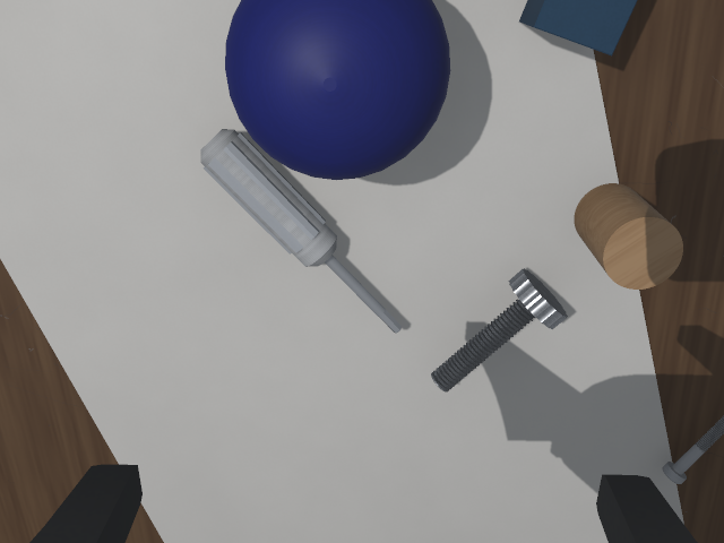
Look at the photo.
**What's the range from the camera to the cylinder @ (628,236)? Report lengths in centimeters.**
21.9 centimeters

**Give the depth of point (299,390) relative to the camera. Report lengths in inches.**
11.4 inches

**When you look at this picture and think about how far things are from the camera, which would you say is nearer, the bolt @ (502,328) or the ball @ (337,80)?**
the ball

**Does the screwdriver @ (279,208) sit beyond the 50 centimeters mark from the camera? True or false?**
false

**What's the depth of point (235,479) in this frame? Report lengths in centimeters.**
30.9 centimeters

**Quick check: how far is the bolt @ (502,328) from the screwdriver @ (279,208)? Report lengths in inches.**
3.7 inches

